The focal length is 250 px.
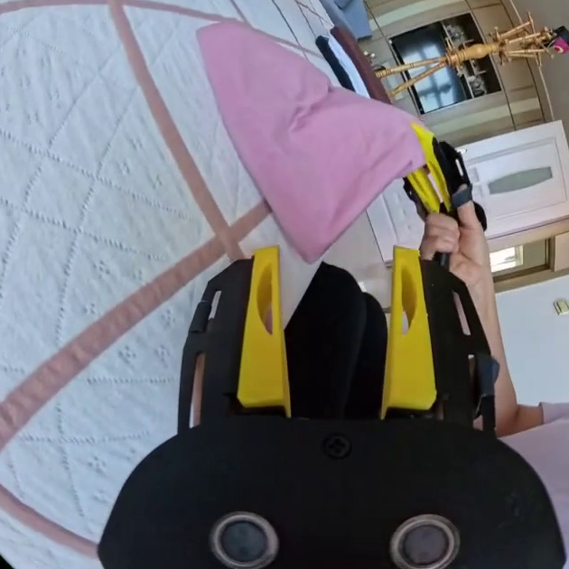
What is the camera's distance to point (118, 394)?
91 millimetres

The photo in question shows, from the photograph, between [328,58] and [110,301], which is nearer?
[110,301]

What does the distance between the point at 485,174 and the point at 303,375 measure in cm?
227.1

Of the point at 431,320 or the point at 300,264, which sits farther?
the point at 300,264

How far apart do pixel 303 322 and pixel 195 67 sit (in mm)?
284

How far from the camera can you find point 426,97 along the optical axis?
2401mm

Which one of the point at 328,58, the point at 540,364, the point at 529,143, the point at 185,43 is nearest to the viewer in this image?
the point at 185,43

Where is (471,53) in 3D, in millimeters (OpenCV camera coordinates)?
(1015, -1293, 761)

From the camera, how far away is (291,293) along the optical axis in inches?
8.18

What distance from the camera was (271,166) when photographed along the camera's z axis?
178mm

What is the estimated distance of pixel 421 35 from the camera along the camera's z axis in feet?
6.15

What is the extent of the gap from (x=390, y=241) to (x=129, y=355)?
7.953ft

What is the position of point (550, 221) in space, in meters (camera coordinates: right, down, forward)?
(2.338, -0.485, 1.373)

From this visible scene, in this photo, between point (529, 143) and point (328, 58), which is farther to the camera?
point (529, 143)

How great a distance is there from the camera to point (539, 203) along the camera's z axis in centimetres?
136.4

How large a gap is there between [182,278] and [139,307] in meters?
0.03

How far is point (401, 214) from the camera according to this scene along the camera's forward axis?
2062mm

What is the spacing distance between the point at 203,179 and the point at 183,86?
69mm

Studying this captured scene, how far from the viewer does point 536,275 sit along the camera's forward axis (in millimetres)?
2357

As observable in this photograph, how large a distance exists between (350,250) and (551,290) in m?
1.40

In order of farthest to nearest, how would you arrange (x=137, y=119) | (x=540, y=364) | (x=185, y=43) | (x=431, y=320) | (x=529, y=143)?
(x=529, y=143) → (x=540, y=364) → (x=185, y=43) → (x=137, y=119) → (x=431, y=320)

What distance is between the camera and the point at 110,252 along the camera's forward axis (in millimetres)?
96

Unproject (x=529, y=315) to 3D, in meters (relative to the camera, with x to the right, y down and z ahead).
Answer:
(1.307, 0.221, 0.952)
